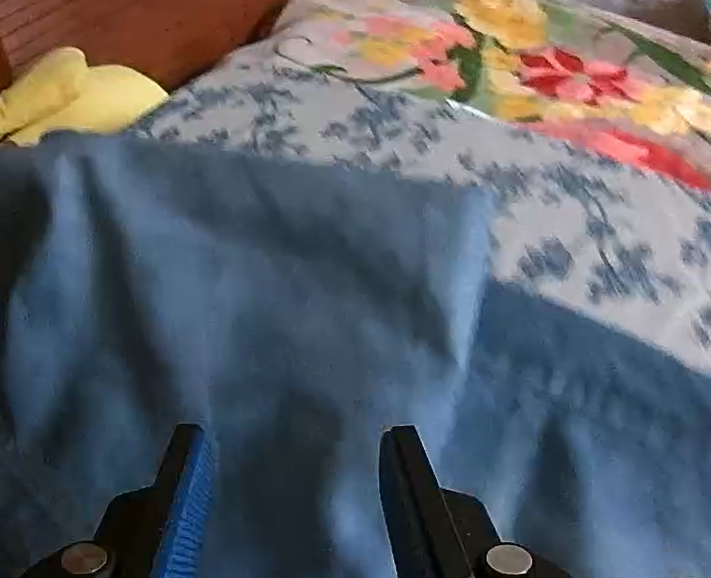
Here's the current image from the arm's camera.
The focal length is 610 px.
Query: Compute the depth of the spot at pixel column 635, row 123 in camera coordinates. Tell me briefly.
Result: About 83.6cm.
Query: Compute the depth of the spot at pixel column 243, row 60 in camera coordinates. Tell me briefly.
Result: About 88.8cm.
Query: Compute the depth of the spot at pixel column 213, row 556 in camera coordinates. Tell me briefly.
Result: About 16.4cm.
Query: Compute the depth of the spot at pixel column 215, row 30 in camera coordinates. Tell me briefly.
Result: About 101.1cm.
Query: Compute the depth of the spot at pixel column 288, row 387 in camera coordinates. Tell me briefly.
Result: About 19.1cm.
